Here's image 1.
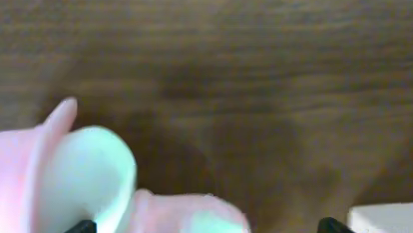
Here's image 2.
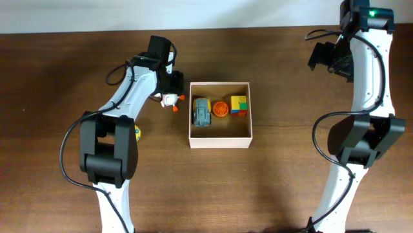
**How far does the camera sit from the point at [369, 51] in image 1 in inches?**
5.6

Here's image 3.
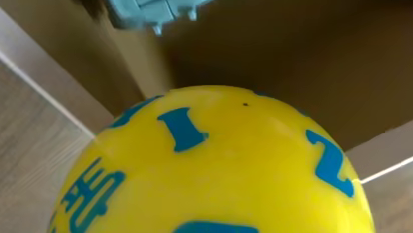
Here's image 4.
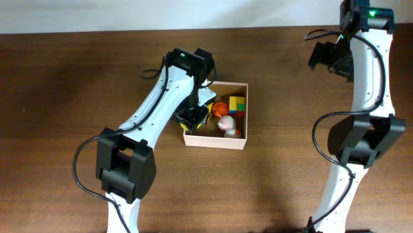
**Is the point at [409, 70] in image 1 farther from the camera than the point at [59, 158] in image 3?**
No.

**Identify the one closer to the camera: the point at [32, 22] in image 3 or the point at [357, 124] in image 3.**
point at [32, 22] in image 3

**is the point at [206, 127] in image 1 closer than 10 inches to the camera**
Yes.

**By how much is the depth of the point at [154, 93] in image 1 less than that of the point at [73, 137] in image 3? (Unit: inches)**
3.2

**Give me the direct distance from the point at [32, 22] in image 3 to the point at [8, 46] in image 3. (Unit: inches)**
0.4

